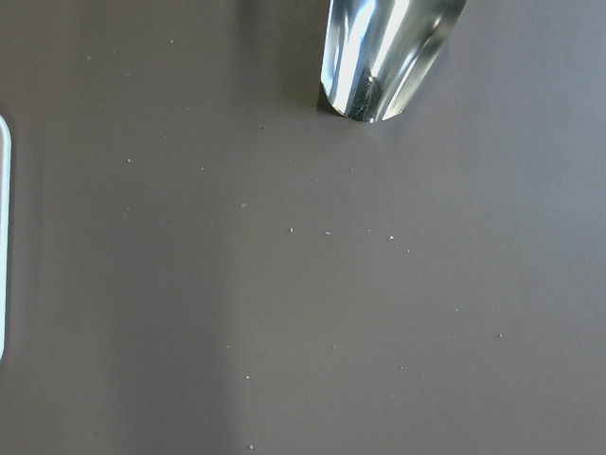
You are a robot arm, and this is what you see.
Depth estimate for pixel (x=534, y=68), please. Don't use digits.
Three hundred fifty-six millimetres.

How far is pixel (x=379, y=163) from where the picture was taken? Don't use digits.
Three hundred fifty-one millimetres.

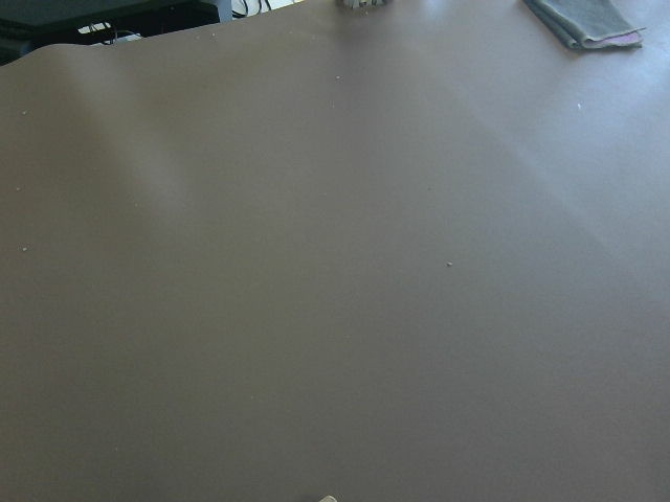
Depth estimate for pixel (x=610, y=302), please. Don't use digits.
Three hundred eighty-nine millimetres.

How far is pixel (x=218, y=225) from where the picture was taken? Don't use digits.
Three hundred seventy-seven millimetres.

